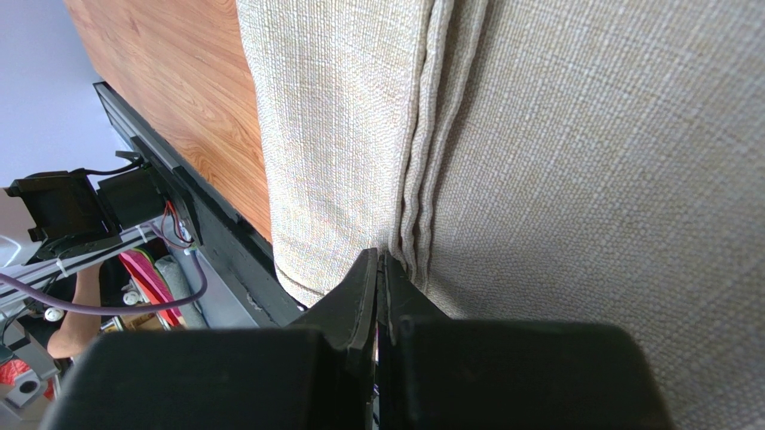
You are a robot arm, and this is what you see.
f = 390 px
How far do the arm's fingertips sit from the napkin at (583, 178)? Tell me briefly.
The Euclidean distance from the gripper fingertips to the napkin at (583, 178) is 3.3 inches.
